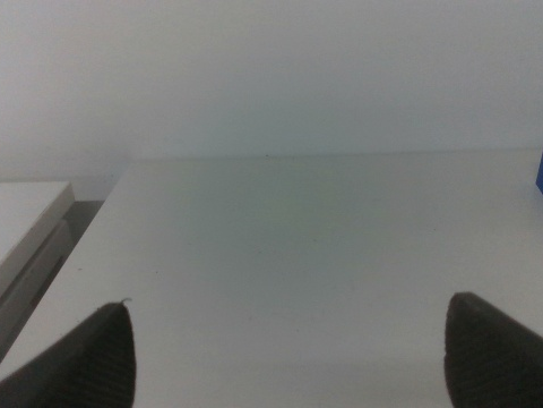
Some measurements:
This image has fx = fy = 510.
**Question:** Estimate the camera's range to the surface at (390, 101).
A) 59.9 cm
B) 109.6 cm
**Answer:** A

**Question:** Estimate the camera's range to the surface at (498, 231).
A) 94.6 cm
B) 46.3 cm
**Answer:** B

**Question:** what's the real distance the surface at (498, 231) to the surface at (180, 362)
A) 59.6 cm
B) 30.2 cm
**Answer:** B

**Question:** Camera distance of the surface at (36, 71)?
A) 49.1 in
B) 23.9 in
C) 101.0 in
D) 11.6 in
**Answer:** B

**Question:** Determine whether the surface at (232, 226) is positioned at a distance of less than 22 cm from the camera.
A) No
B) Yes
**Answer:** A

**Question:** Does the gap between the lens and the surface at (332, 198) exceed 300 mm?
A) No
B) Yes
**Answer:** B

